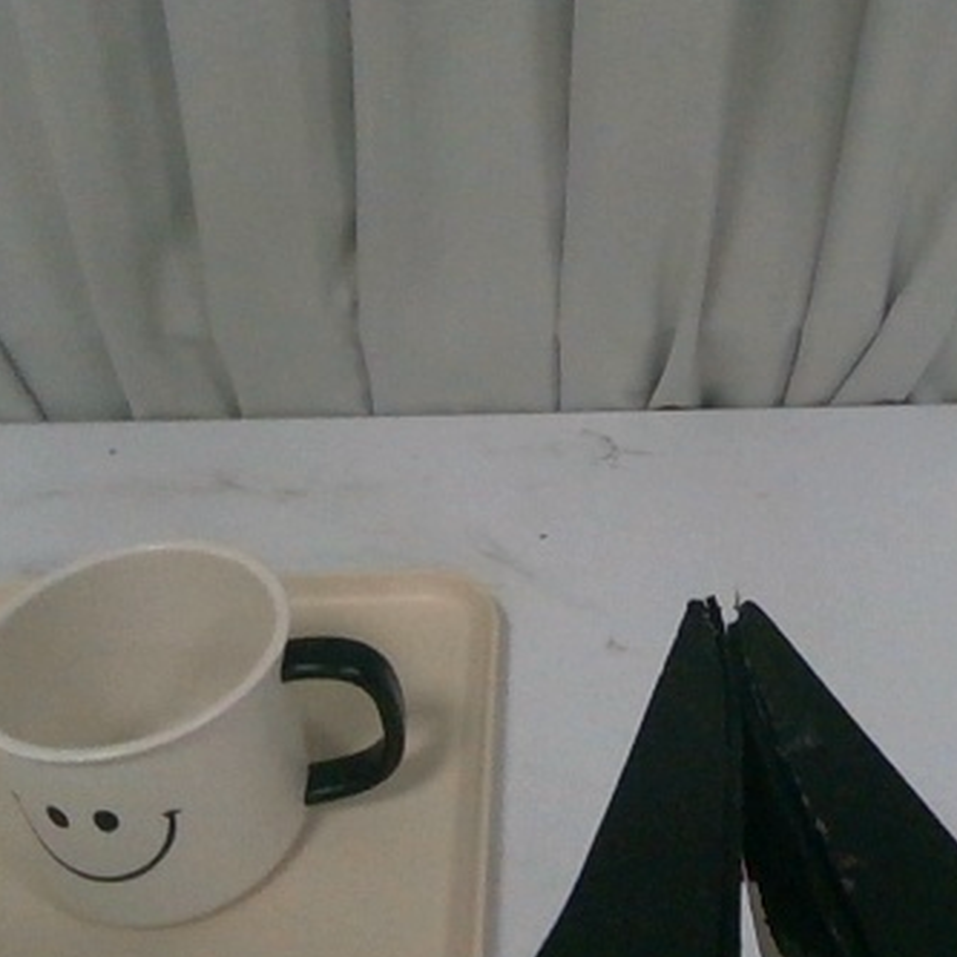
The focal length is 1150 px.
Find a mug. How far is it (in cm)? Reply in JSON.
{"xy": [133, 705], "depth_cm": 41.8}
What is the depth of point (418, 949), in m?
0.352
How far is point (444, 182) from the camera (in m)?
0.522
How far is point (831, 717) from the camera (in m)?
0.082
